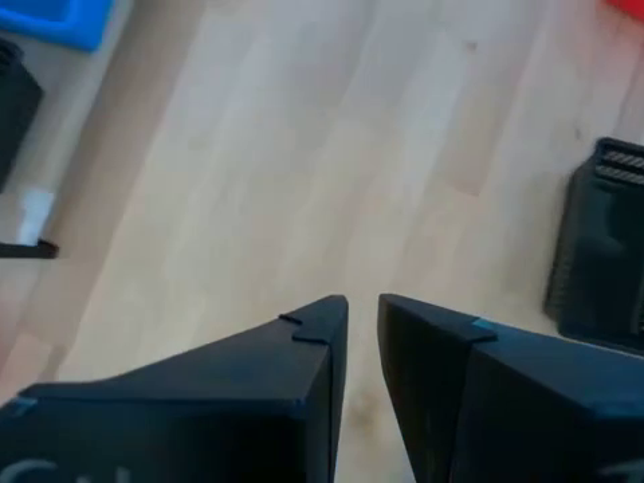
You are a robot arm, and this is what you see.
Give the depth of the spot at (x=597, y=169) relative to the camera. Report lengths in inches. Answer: 14.8
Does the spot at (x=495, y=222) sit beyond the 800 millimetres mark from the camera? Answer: No
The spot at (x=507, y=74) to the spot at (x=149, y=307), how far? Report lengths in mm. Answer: 386
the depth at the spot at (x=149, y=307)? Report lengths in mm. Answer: 378
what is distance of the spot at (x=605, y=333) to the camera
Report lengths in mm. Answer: 367
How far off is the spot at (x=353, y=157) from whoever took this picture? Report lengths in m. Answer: 0.395
